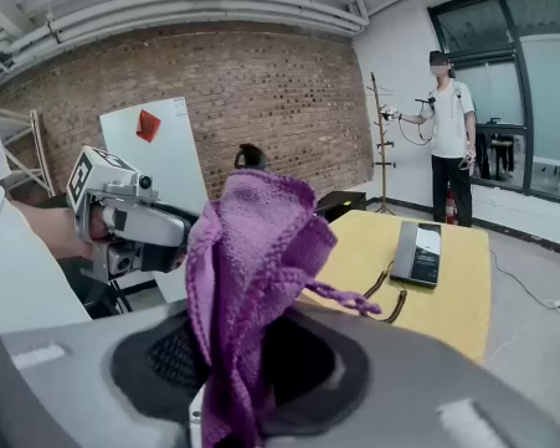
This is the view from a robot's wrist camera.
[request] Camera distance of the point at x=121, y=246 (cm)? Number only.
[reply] 15.3
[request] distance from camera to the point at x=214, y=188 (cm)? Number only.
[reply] 171.9
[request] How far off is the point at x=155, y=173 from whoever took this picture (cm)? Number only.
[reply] 91.2
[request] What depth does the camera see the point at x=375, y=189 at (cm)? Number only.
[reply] 293.7
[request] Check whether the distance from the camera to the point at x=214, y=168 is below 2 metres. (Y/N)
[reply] Y.
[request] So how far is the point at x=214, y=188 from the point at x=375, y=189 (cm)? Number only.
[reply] 250.9
